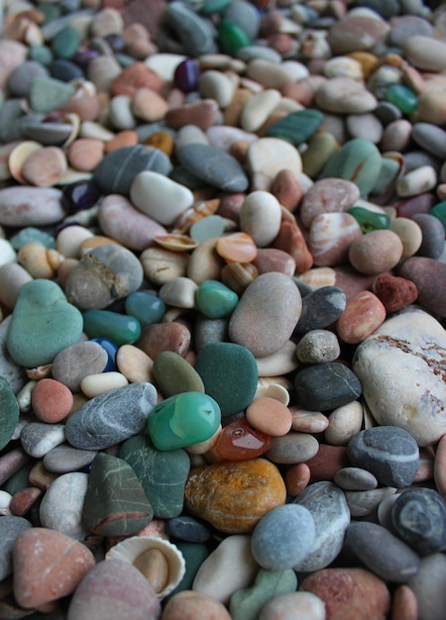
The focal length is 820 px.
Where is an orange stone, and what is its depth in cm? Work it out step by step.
Location: (234, 493)
Endpoints: (184, 499), (284, 487)
Size in the image = sqrt((284 - 184)^2 + (499 - 487)^2) = 101 px
True size: about 4.0 cm
Depth = focal length * true size / size in the image = 820 * 4.0 / 101 = 32.5 cm
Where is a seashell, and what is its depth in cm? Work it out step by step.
Location: (153, 561)
Endpoints: (118, 543), (181, 577)
Size in the image = sqrt((181 - 118)^2 + (577 - 543)^2) = 72 px
True size: about 2.7 cm
Depth = focal length * true size / size in the image = 820 * 2.7 / 72 = 30.8 cm
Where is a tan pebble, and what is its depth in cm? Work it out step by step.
Location: (376, 252)
Endpoints: (350, 261), (401, 242)
Size in the image = sqrt((401 - 350)^2 + (261 - 242)^2) = 54 px
True size: about 2.6 cm
Depth = focal length * true size / size in the image = 820 * 2.6 / 54 = 39.5 cm
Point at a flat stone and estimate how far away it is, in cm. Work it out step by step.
Location: (111, 417)
Endpoints: (67, 440), (156, 392)
Size in the image = sqrt((156 - 67)^2 + (440 - 392)^2) = 101 px
True size: about 4.1 cm
Depth = focal length * true size / size in the image = 820 * 4.1 / 101 = 33.3 cm
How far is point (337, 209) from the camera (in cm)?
42.5
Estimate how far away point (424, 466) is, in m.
0.336
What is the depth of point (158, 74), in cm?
52.9
